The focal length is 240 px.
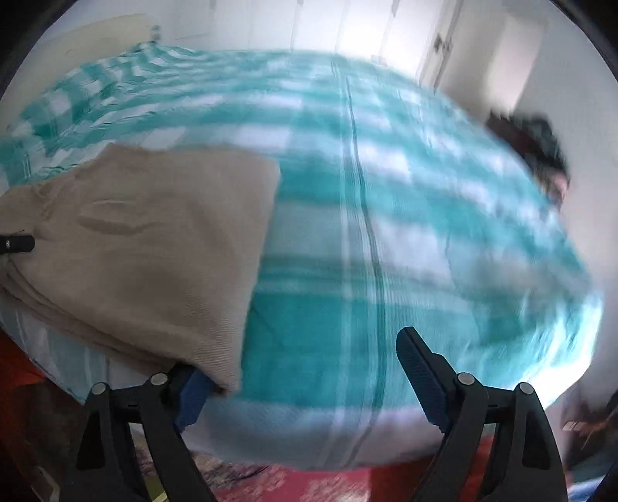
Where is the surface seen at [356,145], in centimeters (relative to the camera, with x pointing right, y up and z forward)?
(6.7, 18.1, 32.2)

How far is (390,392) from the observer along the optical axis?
138 millimetres

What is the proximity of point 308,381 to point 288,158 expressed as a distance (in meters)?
0.247

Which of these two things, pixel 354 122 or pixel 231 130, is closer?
pixel 231 130

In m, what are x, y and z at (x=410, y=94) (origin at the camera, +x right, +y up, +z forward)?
(0.354, 0.621, 0.643)

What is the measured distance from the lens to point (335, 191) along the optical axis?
24.3cm

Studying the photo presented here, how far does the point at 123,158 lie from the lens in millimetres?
218

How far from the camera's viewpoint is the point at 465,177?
33.8 cm

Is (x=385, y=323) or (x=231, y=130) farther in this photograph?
(x=231, y=130)

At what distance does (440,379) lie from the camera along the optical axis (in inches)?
2.81

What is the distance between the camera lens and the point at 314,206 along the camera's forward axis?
0.223m

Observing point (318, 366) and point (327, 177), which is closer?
point (318, 366)

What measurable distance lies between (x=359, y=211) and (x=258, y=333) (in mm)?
151

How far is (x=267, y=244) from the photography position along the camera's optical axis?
0.624 ft

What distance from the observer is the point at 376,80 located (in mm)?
687

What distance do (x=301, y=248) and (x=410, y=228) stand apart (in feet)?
0.384

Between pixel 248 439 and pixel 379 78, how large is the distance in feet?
3.687

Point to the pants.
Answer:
[155, 247]
